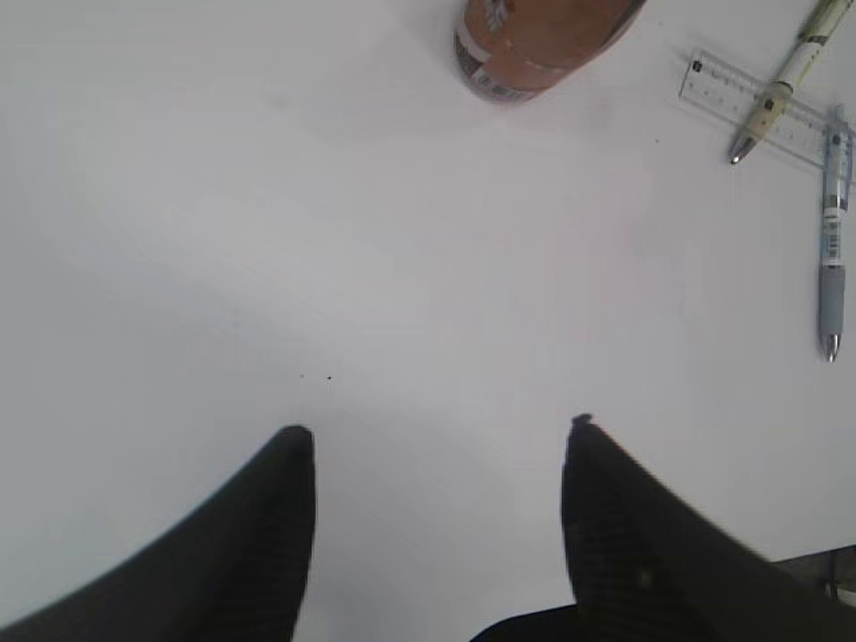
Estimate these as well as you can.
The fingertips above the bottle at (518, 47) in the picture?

No.

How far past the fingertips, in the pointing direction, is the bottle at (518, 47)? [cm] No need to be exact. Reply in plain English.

The remaining forward travel before the fingers are even with the bottle at (518, 47) is 18 cm.

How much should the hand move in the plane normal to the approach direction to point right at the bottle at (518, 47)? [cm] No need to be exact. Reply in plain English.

Aligning the claw with the bottle at (518, 47) in gripper coordinates takes 3 cm right and 7 cm up.

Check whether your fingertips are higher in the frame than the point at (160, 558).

Yes.

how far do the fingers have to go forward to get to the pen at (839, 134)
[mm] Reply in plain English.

Only counting the approach direction, the pen at (839, 134) is forward of the fingertip plane by 289 mm.

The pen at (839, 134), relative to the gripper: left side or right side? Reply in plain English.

The side of the gripper that the pen at (839, 134) is on is the right.

